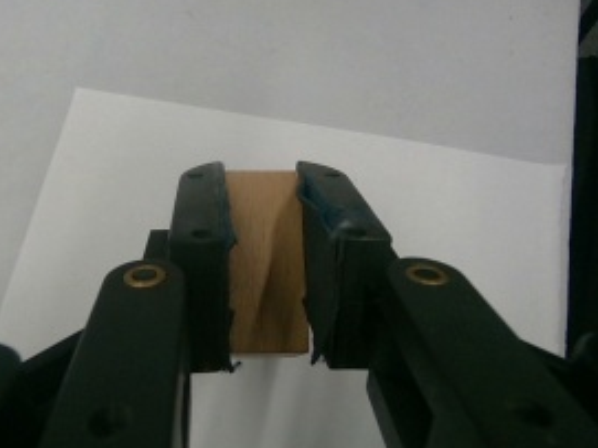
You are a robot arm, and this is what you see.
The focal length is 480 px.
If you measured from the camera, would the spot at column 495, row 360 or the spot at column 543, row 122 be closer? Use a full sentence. Between the spot at column 495, row 360 and the spot at column 543, row 122, the lens is nearest to the spot at column 495, row 360.
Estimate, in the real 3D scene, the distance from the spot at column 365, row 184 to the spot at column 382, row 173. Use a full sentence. The spot at column 365, row 184 and the spot at column 382, row 173 are 6 millimetres apart.
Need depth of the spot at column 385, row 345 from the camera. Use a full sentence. The image puts the spot at column 385, row 345 at a depth of 84 millimetres.
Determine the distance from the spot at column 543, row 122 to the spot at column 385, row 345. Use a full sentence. Measured in 3D, the distance from the spot at column 543, row 122 to the spot at column 385, row 345 is 105 millimetres.
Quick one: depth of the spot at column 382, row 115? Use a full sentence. The image puts the spot at column 382, row 115 at a depth of 151 millimetres.
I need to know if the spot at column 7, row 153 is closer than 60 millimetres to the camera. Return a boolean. False
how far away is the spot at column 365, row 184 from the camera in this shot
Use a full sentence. The spot at column 365, row 184 appears at a camera distance of 144 millimetres.
